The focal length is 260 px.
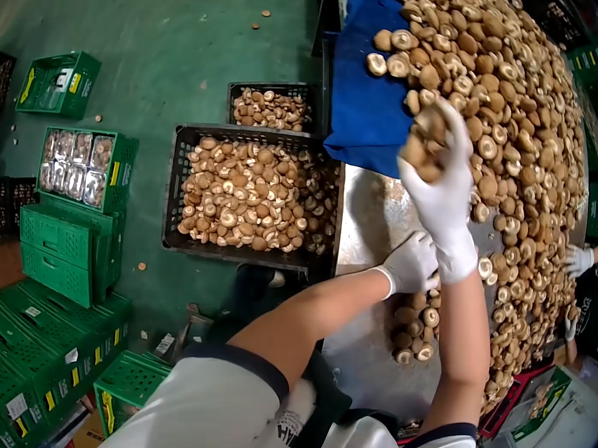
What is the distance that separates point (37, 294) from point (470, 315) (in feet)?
5.551

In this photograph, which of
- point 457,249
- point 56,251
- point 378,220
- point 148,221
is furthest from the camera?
point 148,221

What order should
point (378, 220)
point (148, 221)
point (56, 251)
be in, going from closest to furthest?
point (378, 220)
point (56, 251)
point (148, 221)

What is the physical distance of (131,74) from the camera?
1058mm

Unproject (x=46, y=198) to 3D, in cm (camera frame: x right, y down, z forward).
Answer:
(-147.2, -15.8, 100.0)

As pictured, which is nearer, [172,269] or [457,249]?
[457,249]

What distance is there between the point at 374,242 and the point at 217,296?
1.002 m

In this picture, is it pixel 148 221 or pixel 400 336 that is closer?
pixel 400 336

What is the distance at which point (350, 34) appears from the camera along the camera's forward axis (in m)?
0.397

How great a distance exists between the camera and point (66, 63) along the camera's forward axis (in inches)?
34.99

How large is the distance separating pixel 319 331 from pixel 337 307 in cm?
3.7

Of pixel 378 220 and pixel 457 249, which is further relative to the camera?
pixel 378 220

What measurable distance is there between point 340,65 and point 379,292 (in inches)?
15.55

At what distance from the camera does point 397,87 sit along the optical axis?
16.82 inches

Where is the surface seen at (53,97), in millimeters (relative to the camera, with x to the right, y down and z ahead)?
(-1489, -824, 946)

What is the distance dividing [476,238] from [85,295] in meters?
1.456

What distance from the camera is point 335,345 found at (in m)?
0.478

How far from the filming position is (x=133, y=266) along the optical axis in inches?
47.45

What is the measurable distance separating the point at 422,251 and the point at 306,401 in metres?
0.319

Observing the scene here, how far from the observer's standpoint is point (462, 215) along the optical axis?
24.8 cm

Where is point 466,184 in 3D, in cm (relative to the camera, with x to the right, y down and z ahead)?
(18.2, -4.1, 24.0)

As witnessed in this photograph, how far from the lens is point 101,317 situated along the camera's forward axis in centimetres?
93.9

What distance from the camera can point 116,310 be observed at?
1060 millimetres
